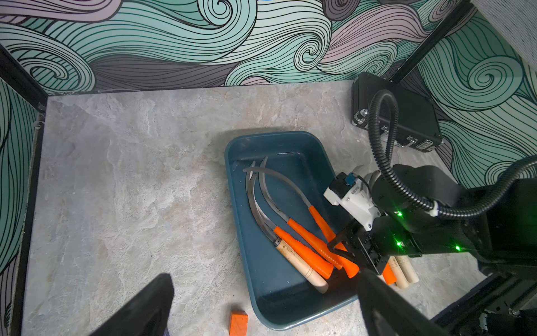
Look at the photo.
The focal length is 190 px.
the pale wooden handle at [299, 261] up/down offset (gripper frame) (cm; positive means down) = 24.7
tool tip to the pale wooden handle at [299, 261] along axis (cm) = 20.7
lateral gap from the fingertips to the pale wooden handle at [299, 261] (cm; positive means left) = -7.0
